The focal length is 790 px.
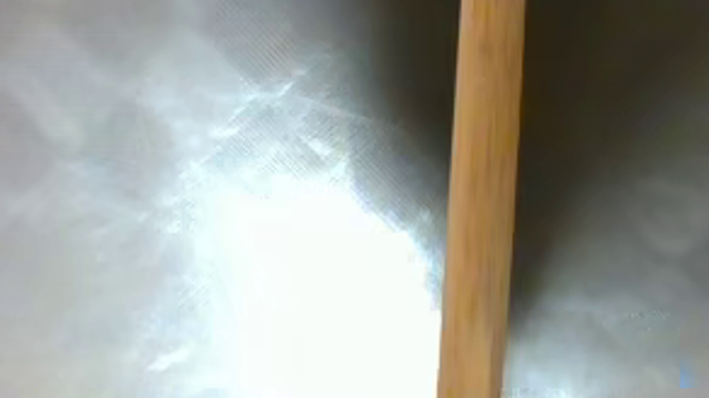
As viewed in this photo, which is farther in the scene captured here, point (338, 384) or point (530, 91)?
point (338, 384)

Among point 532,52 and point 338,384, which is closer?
point 532,52

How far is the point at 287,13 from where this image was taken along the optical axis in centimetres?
10.1

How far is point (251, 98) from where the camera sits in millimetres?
106

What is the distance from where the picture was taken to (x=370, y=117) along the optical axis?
0.342 feet

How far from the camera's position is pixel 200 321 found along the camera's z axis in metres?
0.12

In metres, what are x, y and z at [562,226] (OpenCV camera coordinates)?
(0.028, 0.004, 0.105)

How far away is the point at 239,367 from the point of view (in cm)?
12.4

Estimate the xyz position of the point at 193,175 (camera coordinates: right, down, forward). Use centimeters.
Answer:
(-2.2, -0.3, 11.2)

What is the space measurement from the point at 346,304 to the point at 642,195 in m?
0.04

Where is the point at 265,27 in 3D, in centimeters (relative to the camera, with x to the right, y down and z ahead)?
(-1.1, -2.1, 10.2)

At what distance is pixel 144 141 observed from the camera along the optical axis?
11.1 centimetres

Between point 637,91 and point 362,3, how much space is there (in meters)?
0.04

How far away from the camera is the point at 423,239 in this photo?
11.0 cm

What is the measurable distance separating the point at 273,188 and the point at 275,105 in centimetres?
1.2

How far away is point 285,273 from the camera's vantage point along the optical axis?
11.6 cm

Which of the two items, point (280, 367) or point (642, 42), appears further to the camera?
point (280, 367)

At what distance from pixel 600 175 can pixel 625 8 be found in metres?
0.02

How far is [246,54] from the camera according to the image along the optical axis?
4.08 inches

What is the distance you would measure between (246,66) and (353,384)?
0.05m

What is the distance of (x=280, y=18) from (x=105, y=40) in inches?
0.91
